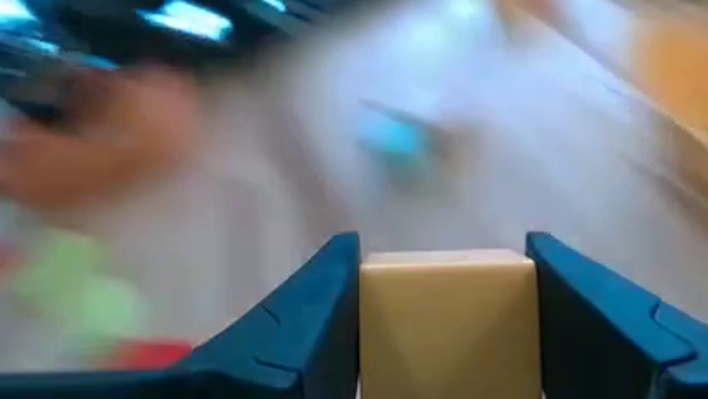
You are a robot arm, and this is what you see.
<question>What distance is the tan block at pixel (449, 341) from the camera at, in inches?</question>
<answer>3.7</answer>
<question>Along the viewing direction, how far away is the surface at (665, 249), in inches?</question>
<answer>11.1</answer>
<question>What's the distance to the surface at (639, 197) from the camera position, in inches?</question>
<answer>12.3</answer>
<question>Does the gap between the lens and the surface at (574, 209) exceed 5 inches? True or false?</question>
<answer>true</answer>
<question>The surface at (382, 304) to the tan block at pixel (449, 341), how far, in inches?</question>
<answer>0.5</answer>
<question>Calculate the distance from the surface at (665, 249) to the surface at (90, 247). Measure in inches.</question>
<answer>17.2</answer>
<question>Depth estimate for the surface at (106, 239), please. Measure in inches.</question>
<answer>19.4</answer>
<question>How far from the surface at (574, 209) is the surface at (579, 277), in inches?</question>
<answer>10.3</answer>
